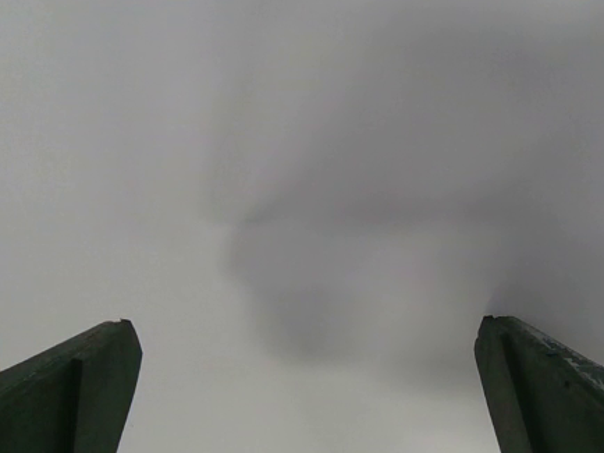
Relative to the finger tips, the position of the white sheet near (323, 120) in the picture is higher.
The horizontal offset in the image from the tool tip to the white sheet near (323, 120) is 0.1 inches to the right.
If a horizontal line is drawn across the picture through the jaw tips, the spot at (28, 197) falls above it.
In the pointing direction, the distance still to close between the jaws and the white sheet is 1.8 inches.
